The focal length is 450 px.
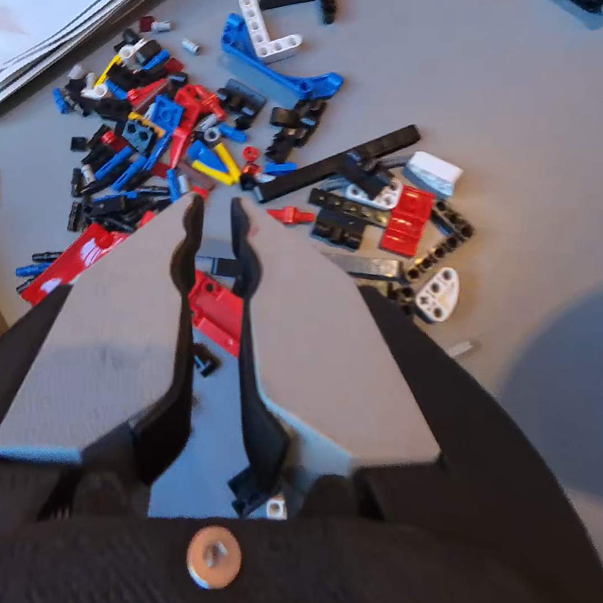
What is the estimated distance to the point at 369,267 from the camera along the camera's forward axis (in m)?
0.223

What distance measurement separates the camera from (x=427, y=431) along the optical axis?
0.245 ft

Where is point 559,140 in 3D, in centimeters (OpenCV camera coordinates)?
(12.2, -8.1, 23.8)

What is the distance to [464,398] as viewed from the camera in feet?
0.264

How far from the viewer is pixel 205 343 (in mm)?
224

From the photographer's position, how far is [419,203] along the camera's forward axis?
22.8 cm

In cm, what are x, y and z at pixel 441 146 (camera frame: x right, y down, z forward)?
(6.8, -8.0, 23.5)

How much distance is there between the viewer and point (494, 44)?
239mm

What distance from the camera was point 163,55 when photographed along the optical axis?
22.3 cm

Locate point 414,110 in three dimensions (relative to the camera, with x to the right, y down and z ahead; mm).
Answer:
(57, -100, 235)

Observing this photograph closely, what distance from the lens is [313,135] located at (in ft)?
0.762

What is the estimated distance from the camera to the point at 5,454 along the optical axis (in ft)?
0.200
